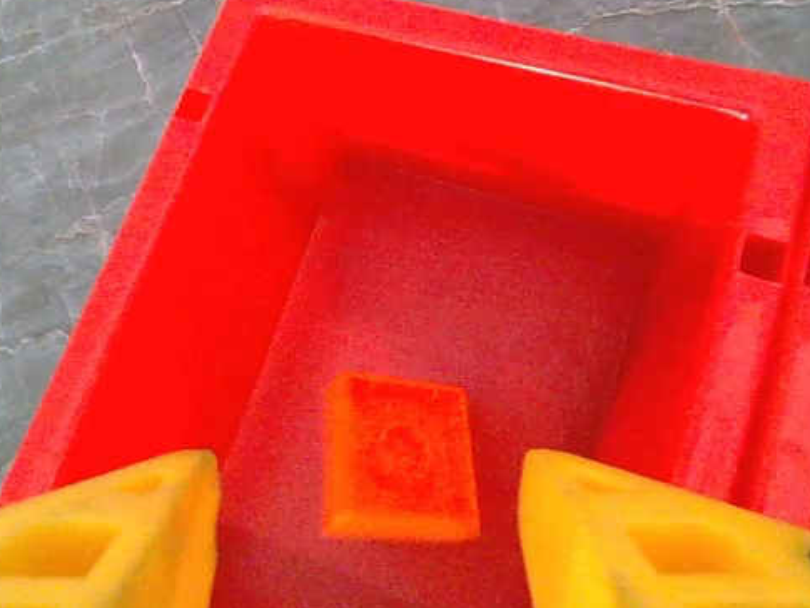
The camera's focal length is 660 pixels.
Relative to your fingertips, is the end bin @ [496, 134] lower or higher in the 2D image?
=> Higher.
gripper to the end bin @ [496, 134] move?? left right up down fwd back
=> Right 0.030m, up 0.026m and forward 0.081m.
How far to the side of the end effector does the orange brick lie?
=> Right 0.006m.
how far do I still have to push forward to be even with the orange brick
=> 0.040m.
